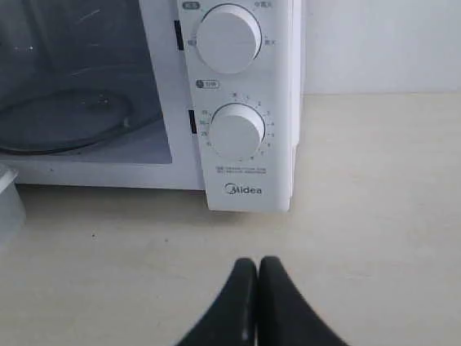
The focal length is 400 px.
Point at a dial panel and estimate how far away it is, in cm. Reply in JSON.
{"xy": [236, 130], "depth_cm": 33.2}
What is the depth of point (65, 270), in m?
0.37
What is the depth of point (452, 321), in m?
0.31
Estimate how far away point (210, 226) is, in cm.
41.5
